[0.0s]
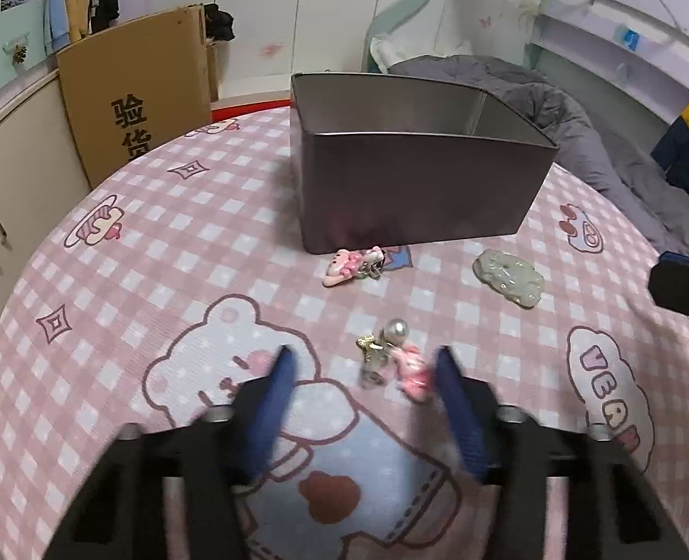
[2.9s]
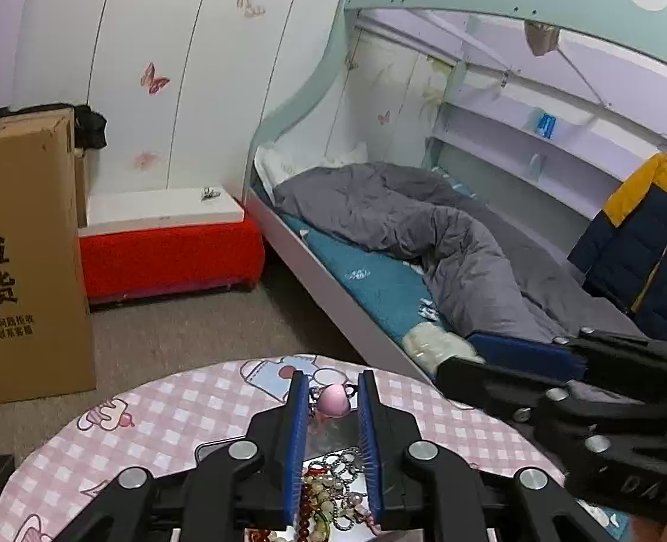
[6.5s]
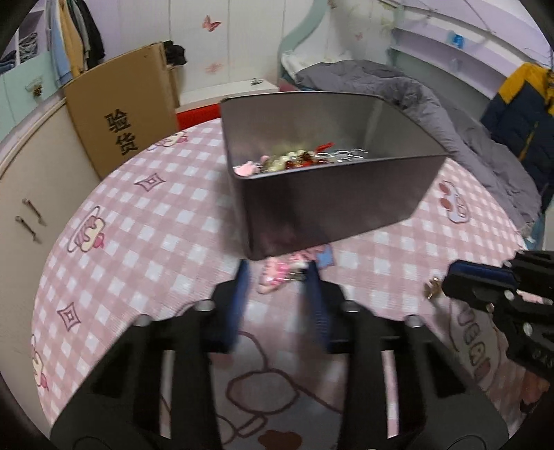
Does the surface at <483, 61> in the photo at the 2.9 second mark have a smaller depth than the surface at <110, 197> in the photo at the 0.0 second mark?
No

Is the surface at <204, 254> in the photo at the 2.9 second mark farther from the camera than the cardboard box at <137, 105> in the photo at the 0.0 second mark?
Yes

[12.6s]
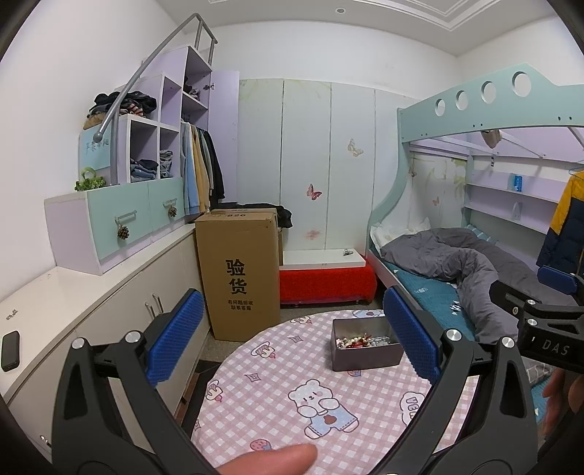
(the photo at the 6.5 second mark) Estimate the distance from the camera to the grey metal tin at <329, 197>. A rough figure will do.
Around 10 centimeters

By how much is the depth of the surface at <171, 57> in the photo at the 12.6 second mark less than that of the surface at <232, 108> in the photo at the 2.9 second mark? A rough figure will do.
45 centimeters

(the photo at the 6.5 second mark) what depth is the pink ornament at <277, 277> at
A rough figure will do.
Around 12 centimeters

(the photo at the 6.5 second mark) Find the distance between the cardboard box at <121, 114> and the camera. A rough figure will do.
Around 62 centimeters

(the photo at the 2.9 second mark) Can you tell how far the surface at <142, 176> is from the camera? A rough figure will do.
Around 137 centimeters

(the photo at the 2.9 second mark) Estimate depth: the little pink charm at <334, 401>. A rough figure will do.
Around 12 centimeters

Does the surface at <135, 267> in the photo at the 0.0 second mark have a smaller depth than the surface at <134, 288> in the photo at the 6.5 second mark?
No

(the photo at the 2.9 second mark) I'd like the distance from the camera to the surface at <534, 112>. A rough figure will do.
Around 152 centimeters

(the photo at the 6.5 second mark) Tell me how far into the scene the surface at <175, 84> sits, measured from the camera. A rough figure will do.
Around 94 centimeters

